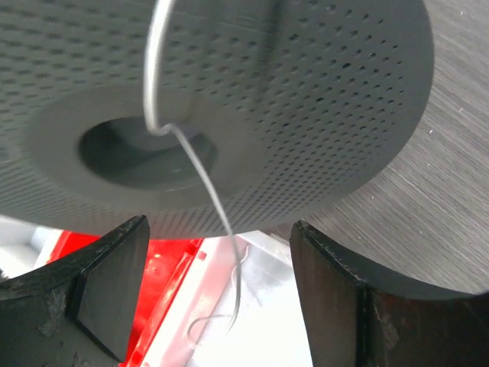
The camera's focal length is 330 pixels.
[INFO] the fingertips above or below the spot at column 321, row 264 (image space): above
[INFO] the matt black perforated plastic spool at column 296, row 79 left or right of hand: right
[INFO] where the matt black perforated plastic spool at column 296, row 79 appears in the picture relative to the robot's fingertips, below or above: above
